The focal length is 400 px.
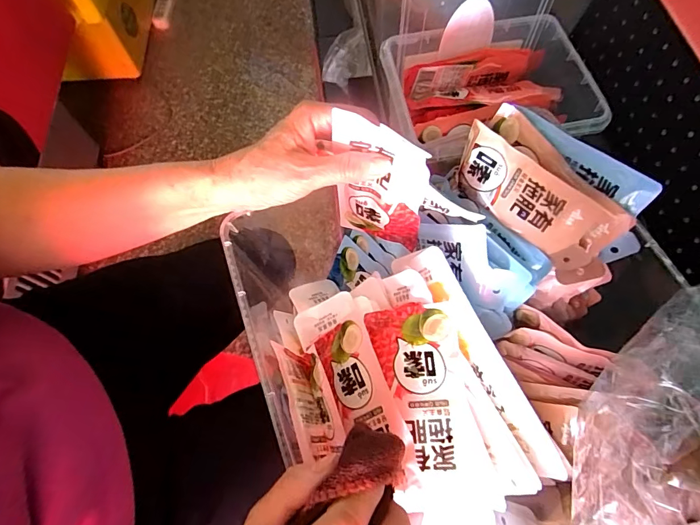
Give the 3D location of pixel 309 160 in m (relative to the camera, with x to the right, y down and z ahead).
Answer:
(-0.027, -0.068, 0.271)

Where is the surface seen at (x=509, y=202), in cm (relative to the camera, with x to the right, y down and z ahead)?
(13.3, -5.0, 33.8)

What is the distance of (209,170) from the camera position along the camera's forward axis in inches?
11.28

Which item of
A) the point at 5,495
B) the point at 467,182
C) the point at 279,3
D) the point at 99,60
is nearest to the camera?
the point at 5,495

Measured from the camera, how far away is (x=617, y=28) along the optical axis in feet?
1.722

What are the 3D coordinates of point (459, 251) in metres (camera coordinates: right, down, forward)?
(0.088, -0.009, 0.327)

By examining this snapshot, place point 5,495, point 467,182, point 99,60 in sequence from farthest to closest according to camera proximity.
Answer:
1. point 99,60
2. point 467,182
3. point 5,495

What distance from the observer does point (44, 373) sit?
30.0 cm

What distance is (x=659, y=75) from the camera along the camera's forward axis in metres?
0.465

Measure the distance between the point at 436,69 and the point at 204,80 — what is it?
1096mm

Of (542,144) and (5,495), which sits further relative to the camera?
(542,144)

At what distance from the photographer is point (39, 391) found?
286 millimetres

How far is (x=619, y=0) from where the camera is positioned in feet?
1.678

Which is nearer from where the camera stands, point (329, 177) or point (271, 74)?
point (329, 177)

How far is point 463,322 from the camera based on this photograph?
11.91 inches

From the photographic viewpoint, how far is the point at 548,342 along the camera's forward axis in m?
0.334

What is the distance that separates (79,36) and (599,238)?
1.502 metres

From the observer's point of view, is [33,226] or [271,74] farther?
[271,74]

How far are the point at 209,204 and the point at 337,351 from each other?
5.81 inches

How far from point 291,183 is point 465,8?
287 mm

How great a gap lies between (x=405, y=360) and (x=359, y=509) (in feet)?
0.417

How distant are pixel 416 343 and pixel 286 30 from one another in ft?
4.633

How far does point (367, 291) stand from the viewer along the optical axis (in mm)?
347
